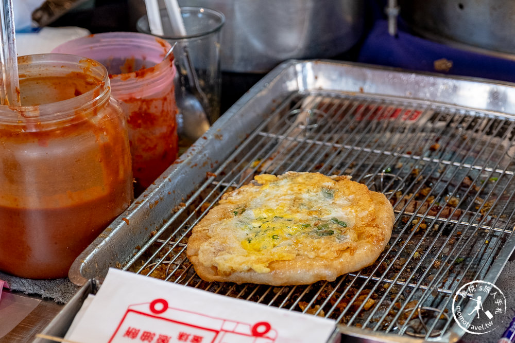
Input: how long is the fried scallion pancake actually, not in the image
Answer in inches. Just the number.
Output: 6.2
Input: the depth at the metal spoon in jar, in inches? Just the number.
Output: 33.0
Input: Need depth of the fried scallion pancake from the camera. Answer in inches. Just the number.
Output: 25.4
